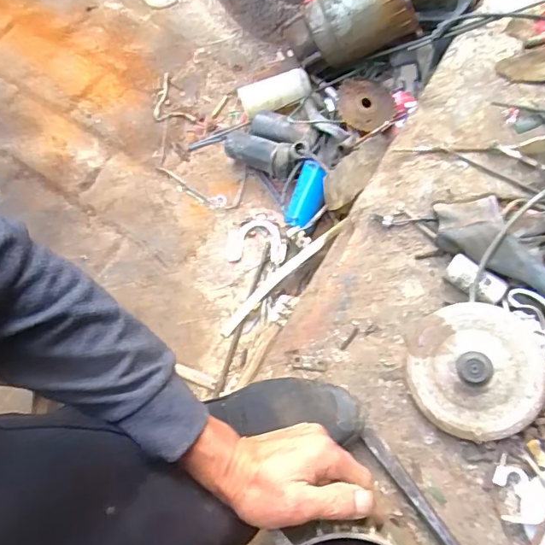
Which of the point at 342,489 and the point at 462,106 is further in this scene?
the point at 462,106

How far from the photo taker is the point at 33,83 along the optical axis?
0.983m

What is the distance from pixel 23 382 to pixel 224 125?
0.657 meters

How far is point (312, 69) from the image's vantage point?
2.694ft

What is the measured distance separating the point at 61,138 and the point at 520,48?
79.9 centimetres

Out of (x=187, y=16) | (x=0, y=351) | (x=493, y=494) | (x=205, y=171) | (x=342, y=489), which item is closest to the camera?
(x=0, y=351)

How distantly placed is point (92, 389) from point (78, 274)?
0.082m

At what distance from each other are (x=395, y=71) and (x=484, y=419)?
61.5cm

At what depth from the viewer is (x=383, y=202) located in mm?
639

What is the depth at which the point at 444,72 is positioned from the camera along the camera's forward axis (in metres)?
0.698

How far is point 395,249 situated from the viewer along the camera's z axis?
24.20 inches

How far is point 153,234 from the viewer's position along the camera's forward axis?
0.836m

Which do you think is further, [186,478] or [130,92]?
[130,92]

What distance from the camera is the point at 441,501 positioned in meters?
0.516

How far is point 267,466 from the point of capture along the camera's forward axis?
0.371 m

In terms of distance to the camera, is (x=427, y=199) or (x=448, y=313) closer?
(x=448, y=313)

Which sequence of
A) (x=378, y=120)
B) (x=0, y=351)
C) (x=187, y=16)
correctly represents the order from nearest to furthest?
(x=0, y=351)
(x=378, y=120)
(x=187, y=16)

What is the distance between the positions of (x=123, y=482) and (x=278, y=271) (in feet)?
1.597

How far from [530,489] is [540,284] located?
21.7 cm

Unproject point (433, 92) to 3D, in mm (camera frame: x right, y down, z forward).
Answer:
(236, -263, 690)

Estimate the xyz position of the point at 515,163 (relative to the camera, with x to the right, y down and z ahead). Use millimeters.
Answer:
(323, -145, 624)

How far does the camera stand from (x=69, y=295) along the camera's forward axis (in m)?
0.335

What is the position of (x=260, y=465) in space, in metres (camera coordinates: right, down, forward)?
(-0.009, 0.150, 0.373)
